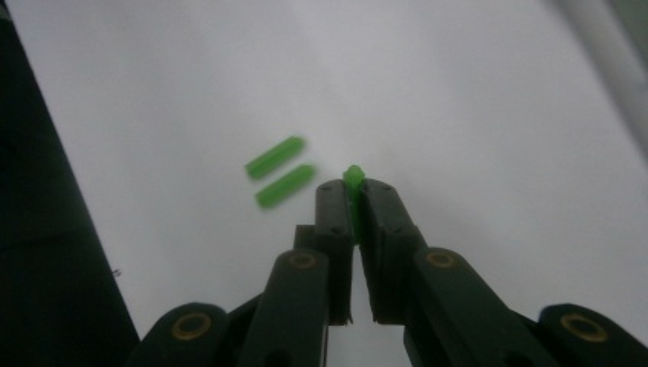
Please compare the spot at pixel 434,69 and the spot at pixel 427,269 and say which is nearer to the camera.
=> the spot at pixel 427,269
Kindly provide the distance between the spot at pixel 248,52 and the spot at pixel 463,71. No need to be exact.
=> 9 centimetres
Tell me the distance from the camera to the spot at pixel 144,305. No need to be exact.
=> 14 centimetres
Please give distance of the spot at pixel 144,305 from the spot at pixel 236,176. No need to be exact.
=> 7 centimetres
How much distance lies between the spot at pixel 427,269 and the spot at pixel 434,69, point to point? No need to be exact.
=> 10 centimetres
